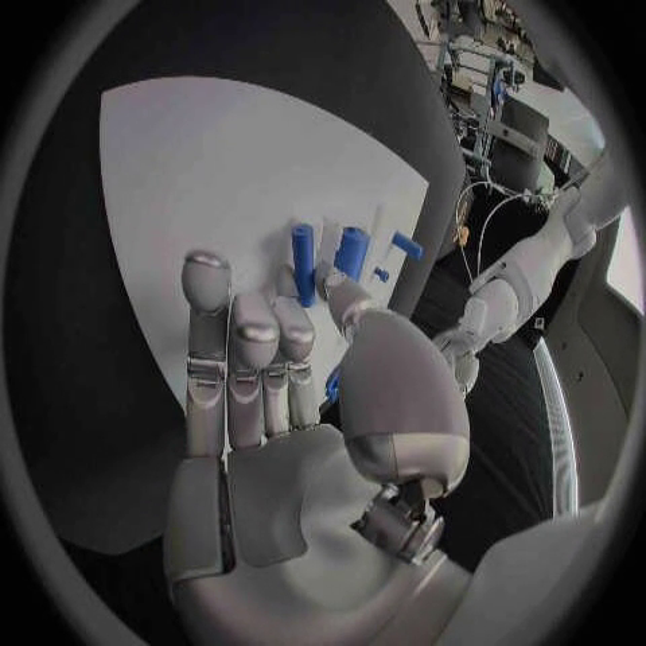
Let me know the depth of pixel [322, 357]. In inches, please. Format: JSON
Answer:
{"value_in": 10.6}
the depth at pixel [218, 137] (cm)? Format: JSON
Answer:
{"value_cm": 6.7}
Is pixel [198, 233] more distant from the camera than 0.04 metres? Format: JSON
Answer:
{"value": true}
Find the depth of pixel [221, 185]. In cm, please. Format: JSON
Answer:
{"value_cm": 8.1}
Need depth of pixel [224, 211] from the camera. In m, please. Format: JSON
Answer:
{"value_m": 0.090}
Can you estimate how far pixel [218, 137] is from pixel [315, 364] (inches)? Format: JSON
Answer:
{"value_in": 9.4}
